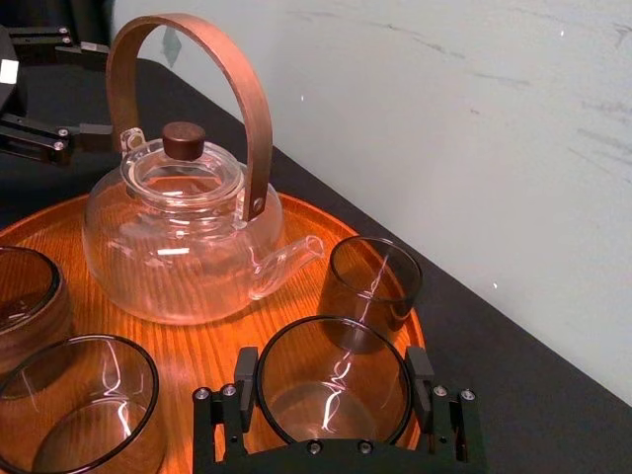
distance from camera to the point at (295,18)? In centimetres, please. 44.1
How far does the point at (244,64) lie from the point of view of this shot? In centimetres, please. 20.5
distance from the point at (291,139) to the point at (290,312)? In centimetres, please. 28.3
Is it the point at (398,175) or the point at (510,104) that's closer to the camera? point at (510,104)
